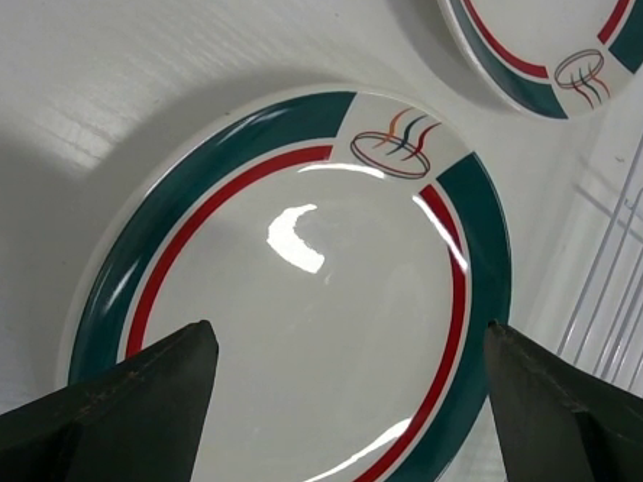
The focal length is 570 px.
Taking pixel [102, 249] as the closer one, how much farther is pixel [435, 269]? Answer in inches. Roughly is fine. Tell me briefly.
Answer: Estimated 4 in.
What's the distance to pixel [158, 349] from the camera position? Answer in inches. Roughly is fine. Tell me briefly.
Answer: About 5 in from the camera.
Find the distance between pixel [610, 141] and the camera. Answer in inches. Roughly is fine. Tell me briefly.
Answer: About 13 in.
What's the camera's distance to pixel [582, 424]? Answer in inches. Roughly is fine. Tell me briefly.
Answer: Roughly 3 in from the viewpoint.
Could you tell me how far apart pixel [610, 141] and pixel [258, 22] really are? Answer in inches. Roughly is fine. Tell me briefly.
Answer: approx 9 in
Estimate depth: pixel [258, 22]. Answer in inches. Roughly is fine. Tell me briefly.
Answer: Somewhere near 8 in.
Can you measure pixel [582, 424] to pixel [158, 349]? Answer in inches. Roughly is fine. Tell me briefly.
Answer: About 3 in apart.
